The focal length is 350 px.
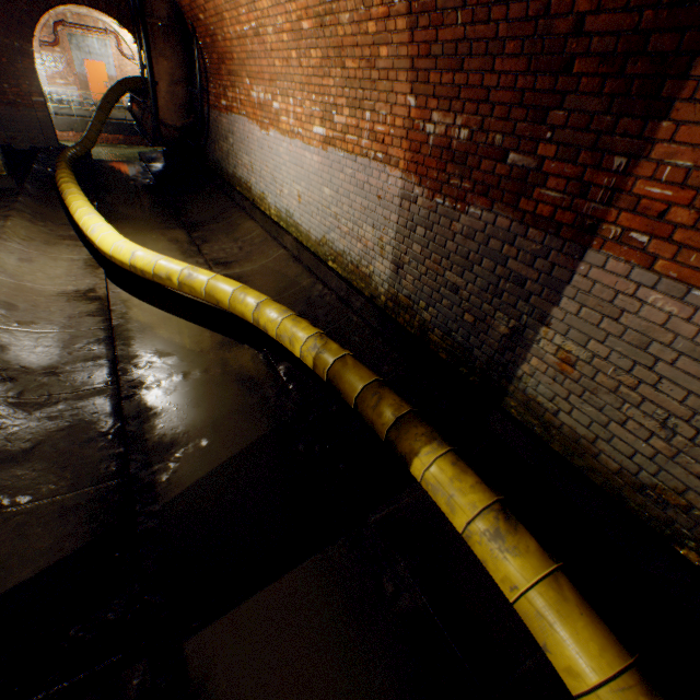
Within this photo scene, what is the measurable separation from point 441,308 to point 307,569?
2697mm

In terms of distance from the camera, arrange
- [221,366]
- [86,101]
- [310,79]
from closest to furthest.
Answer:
[221,366]
[310,79]
[86,101]

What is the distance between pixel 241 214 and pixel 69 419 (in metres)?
6.23

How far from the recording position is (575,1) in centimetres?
201

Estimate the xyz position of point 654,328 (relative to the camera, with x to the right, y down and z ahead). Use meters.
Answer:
(1.91, -0.13, 2.19)

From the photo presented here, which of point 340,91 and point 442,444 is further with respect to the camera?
point 340,91

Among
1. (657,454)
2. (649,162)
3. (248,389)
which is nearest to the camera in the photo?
(649,162)

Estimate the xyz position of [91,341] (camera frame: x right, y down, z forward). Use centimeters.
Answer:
(-317, -10, 429)

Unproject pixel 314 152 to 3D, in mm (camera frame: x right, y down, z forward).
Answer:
(-534, -2968, 5262)

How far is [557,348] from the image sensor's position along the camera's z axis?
9.05 ft

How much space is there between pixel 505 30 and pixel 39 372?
16.9ft

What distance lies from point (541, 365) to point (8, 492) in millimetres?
4268

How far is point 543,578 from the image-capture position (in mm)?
2109

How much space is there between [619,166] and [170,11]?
996cm

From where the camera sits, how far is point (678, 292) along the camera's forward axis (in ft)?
6.73

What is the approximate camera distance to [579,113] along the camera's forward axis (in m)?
2.23

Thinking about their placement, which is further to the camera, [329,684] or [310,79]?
[310,79]

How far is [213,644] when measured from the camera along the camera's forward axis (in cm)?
223

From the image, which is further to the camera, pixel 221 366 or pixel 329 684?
pixel 221 366

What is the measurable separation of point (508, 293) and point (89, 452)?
12.8 feet

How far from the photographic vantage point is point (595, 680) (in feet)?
5.92

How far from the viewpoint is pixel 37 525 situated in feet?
8.21

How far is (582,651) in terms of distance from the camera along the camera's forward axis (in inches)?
73.9
